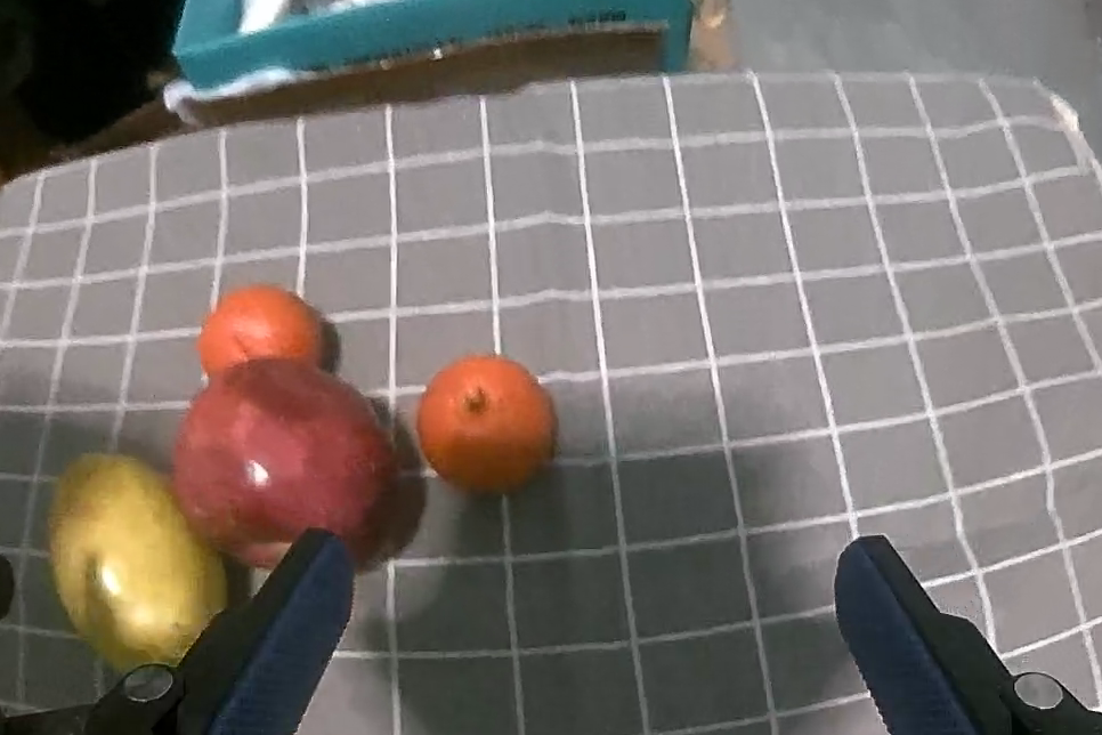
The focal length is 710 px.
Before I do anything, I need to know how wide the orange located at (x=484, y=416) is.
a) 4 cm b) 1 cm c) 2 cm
a
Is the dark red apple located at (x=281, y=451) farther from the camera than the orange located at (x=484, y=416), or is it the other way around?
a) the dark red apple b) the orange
b
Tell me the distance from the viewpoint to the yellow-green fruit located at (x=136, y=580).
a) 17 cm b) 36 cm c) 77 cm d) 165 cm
a
